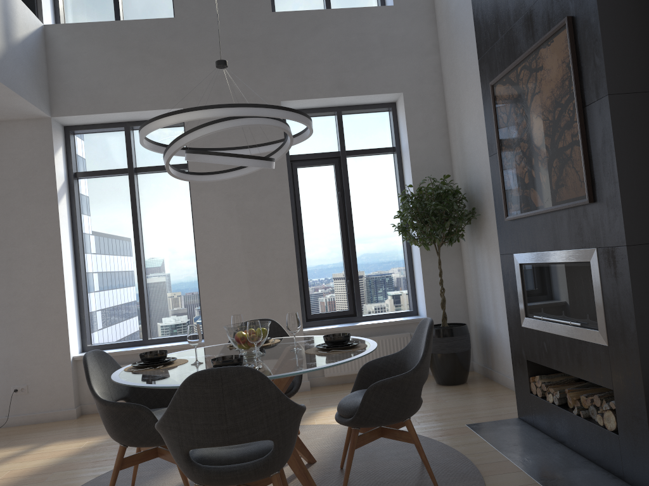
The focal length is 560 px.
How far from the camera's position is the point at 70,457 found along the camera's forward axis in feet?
13.9

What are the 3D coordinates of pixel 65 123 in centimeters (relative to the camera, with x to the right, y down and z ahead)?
(-270, -125, 586)

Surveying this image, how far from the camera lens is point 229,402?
2.22 meters

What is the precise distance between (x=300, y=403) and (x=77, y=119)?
12.0 feet

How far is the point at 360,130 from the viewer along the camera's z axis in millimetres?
6384

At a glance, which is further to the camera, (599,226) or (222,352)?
(222,352)

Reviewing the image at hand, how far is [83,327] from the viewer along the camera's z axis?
232 inches

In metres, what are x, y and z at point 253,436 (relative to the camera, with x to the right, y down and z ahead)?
(-0.29, 0.78, 2.28)

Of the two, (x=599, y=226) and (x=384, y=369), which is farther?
(x=384, y=369)

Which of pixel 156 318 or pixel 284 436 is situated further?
pixel 156 318

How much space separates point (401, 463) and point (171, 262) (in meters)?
3.63

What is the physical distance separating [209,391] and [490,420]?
8.64 ft

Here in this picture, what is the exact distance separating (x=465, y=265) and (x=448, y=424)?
213 centimetres

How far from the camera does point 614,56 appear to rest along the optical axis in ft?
8.92

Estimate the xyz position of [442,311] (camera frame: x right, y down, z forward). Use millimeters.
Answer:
(1232, 721, 5891)

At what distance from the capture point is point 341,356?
292 centimetres

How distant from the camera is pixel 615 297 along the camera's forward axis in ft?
9.19

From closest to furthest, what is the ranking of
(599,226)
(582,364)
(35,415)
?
1. (599,226)
2. (582,364)
3. (35,415)

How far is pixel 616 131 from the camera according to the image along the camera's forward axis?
2703 millimetres

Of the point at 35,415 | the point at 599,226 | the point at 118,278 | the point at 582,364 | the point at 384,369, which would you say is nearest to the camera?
the point at 599,226

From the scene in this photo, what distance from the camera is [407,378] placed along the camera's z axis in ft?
9.53

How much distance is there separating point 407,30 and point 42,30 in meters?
3.73

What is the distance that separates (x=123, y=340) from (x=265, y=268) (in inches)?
69.2
